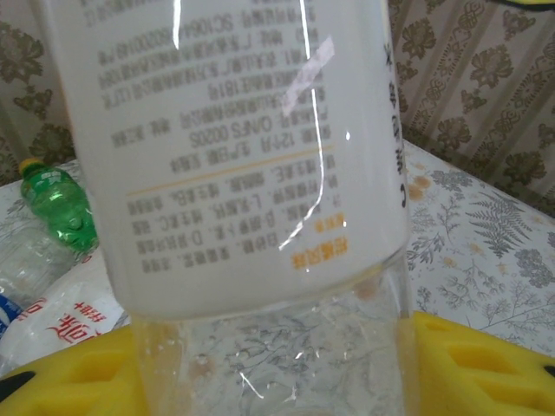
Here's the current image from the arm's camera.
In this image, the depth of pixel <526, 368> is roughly 0.062 m.
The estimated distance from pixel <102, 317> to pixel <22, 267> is 0.146 m.
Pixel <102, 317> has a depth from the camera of 0.327 m.
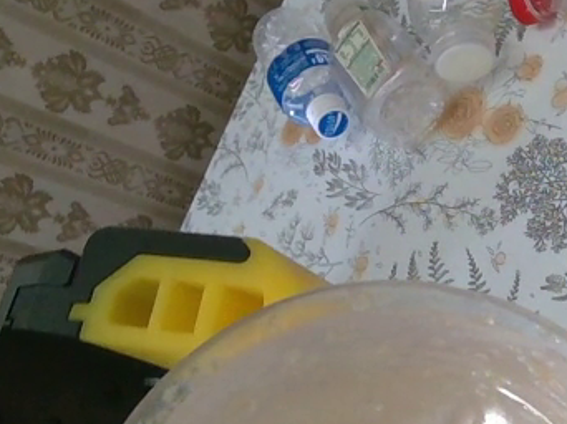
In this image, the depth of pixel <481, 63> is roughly 0.400 m.
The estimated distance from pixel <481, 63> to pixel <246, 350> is 0.371 m.
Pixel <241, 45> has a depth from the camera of 0.797 m.
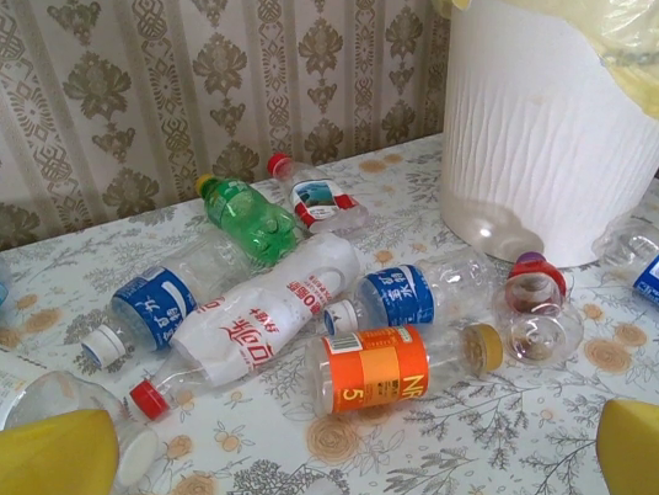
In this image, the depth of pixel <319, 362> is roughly 0.353 m.
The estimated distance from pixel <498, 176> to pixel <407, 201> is 0.170 m.
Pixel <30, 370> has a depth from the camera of 0.336 m.
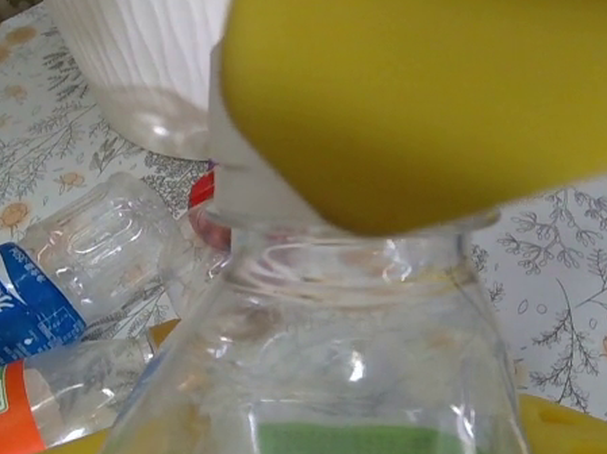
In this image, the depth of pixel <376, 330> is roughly 0.077 m.
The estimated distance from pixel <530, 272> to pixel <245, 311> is 0.292 m.
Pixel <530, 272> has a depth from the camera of 0.328 m.
